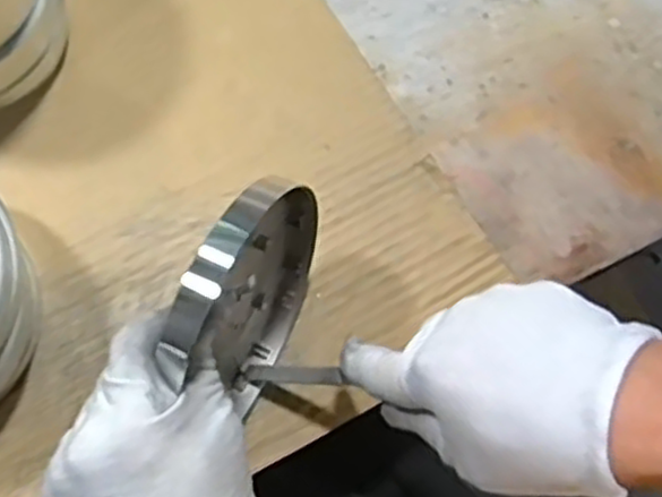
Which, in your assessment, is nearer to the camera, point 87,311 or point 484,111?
point 87,311

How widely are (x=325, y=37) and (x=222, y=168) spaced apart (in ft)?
0.36

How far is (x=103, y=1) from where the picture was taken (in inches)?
19.18

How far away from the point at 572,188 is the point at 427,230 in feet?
0.32

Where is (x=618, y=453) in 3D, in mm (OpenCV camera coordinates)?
(98, 70, 298)

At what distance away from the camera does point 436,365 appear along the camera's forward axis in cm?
32.1

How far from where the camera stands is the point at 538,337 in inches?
12.53

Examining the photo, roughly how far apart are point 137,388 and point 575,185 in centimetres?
31.2

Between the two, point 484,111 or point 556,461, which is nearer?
point 556,461

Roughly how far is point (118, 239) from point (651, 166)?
322 millimetres

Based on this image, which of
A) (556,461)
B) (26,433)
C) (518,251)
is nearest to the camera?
(556,461)

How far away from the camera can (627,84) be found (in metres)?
0.53

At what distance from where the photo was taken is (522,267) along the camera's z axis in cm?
48.2

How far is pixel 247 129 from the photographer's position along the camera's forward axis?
473 millimetres

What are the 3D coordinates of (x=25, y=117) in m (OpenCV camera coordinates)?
(-0.182, -0.078, 0.463)

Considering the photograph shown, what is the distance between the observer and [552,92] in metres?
0.52

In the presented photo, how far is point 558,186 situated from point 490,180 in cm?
4.1

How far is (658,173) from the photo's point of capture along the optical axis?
1.691 feet

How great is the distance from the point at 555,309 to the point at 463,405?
0.06 m

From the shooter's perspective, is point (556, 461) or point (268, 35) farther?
point (268, 35)

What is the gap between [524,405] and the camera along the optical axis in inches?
12.03

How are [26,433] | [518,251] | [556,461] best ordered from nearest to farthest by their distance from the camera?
[556,461], [26,433], [518,251]

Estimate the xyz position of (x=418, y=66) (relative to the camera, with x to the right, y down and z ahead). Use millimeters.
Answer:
(53, -114, 514)
